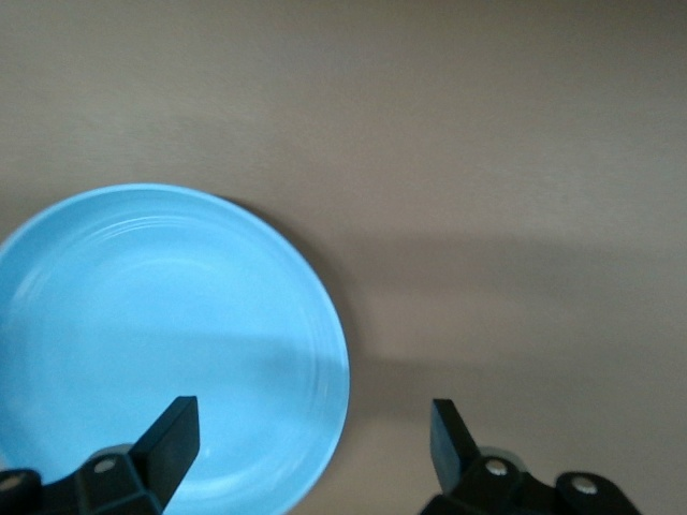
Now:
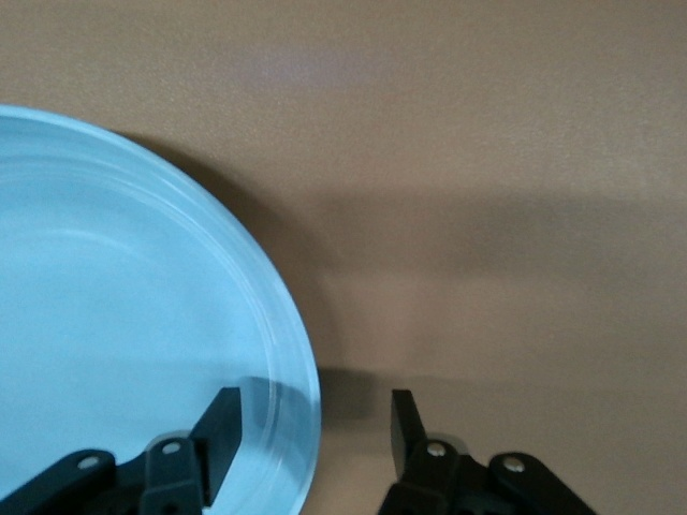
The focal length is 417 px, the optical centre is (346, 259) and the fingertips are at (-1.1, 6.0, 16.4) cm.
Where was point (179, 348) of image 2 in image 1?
[246, 331]
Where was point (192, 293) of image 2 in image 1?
[258, 296]
